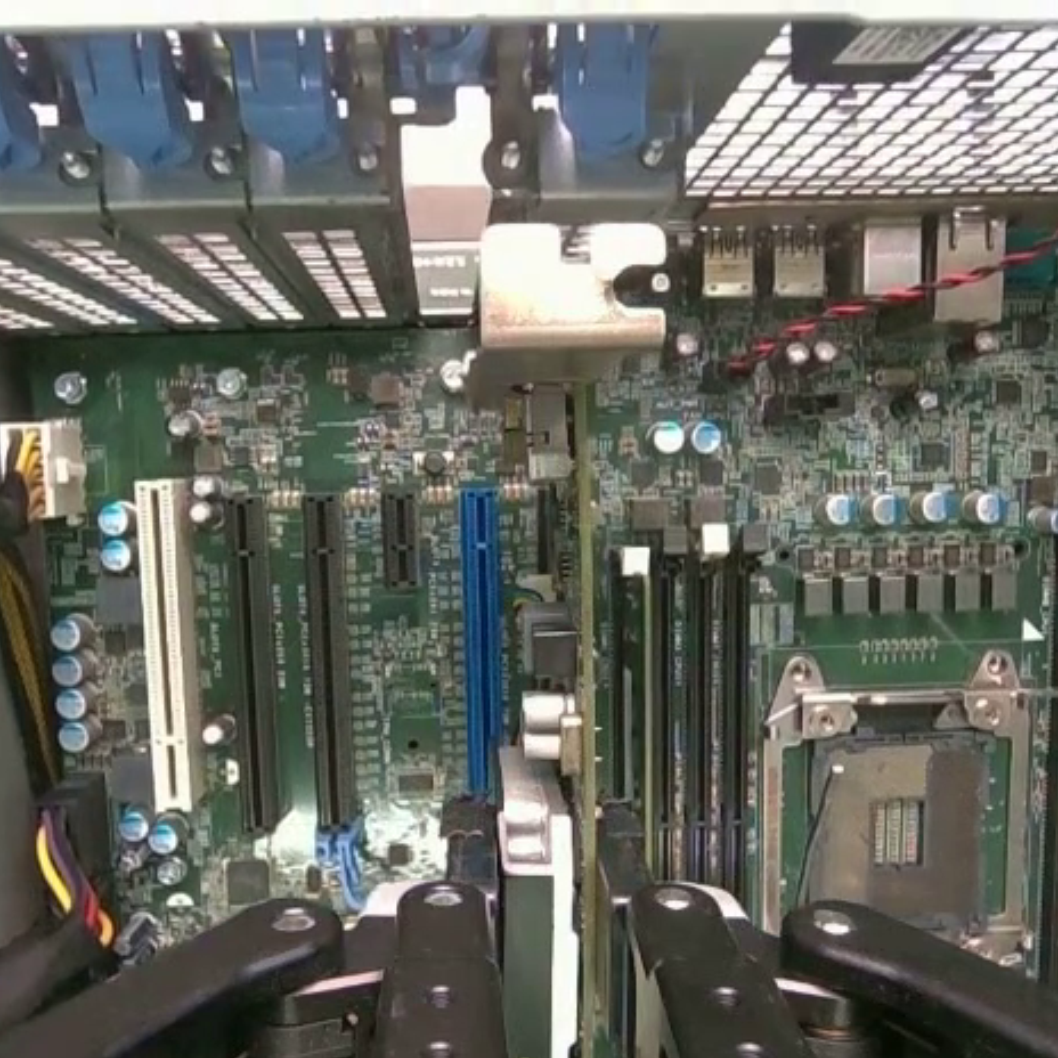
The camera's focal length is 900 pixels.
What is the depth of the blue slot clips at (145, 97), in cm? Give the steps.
True size ≈ 1.3 cm
Endpoints: (84, 116), (180, 88)
Size in the image = sqrt((180 - 84)^2 + (116 - 88)^2) = 100 px
Depth = focal length * true size / size in the image = 900 * 1.3 / 100 = 11.7 cm
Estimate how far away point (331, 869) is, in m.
0.246
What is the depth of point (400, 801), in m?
0.245
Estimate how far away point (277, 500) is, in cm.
23.7
